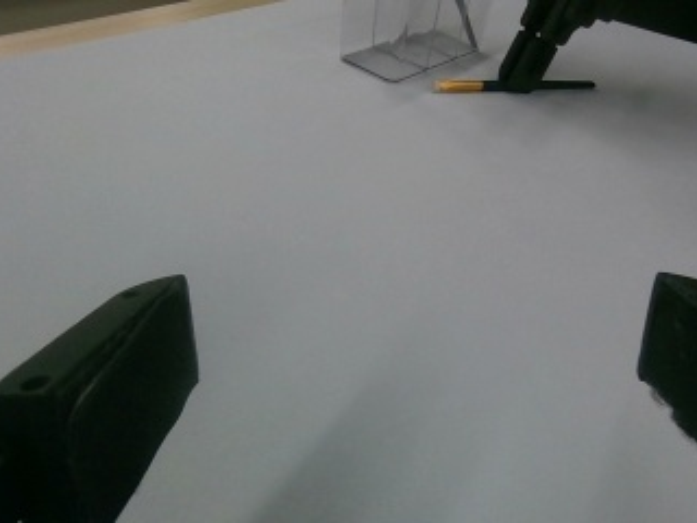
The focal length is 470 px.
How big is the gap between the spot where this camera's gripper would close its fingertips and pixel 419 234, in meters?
0.126

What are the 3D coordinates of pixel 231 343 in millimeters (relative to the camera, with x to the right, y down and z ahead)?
(-44, 31, 181)

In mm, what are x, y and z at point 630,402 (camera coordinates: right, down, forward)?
(108, 54, 175)

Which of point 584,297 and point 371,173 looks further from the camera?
point 371,173

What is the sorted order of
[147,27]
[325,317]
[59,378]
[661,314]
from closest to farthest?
[59,378] < [661,314] < [325,317] < [147,27]

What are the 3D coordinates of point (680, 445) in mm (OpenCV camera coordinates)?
(120, 66, 164)

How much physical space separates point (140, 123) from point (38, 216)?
0.299 ft

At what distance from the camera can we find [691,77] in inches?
16.51

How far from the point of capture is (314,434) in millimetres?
158

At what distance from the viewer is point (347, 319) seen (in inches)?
7.61

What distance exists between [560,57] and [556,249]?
27.6cm

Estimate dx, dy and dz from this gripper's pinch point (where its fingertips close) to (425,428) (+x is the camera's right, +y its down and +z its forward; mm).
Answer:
(11, 51, 50)

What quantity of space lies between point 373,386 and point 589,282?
0.122 metres

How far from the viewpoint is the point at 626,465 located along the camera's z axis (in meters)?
0.158

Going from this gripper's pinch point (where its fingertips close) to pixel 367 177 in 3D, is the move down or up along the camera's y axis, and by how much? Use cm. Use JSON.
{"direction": "up", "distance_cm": 5.4}

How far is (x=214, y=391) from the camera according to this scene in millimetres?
167

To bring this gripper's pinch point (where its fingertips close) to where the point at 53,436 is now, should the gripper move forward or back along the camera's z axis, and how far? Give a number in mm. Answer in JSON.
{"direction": "back", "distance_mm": 55}

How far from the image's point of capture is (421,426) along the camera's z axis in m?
0.163

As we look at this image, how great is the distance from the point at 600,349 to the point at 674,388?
0.398 ft

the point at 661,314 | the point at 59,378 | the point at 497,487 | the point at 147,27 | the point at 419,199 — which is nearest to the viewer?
the point at 59,378

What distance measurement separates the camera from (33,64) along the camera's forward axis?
1.067 feet

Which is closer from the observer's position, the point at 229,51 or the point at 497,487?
the point at 497,487

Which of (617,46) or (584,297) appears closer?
(584,297)

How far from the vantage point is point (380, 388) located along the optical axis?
0.563 ft

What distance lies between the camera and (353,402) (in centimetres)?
16.8

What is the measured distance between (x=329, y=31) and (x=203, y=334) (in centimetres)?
33.1

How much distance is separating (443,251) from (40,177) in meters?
0.205
